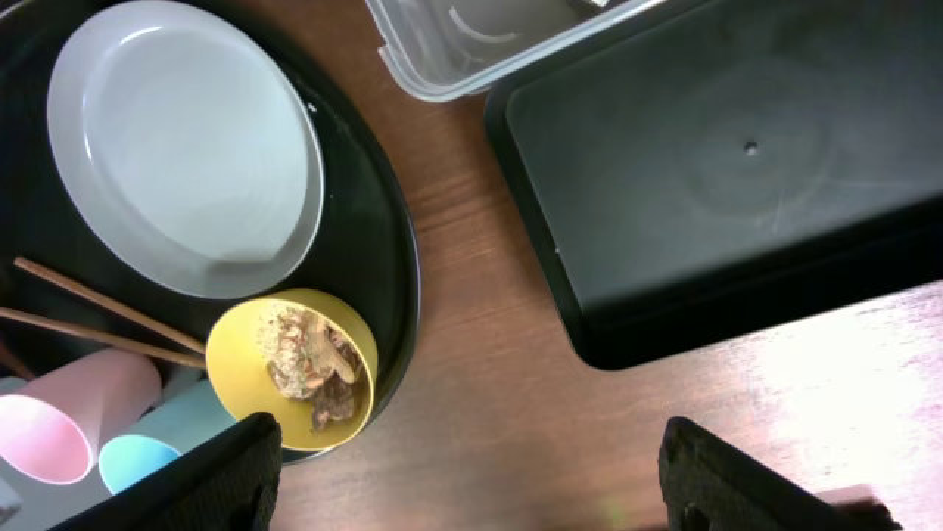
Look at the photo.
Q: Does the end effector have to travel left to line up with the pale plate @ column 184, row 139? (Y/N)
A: Y
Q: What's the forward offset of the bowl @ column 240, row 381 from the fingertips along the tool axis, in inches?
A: ~8.1 in
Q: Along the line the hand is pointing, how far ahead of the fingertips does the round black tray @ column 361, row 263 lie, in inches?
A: ~9.1 in
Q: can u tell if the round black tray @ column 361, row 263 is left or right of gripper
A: Left
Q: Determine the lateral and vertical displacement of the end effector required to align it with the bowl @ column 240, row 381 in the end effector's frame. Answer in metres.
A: 0.166 m to the left; 0.150 m down
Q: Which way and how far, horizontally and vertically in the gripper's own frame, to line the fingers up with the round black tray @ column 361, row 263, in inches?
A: 3.0 in to the left; 2.6 in down
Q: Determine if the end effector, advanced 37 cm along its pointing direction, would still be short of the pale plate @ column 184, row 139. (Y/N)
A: N
